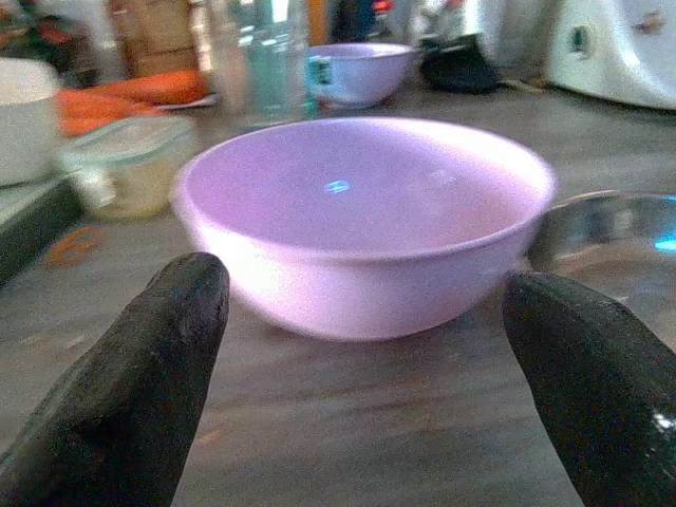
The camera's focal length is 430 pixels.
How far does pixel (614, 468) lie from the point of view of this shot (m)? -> 0.064 m
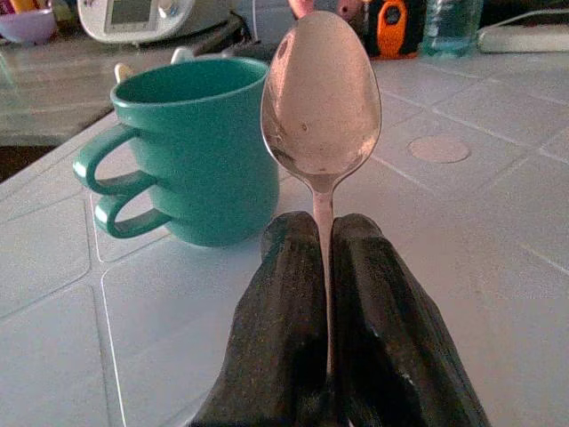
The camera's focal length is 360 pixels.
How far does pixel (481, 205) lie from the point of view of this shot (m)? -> 0.229 m
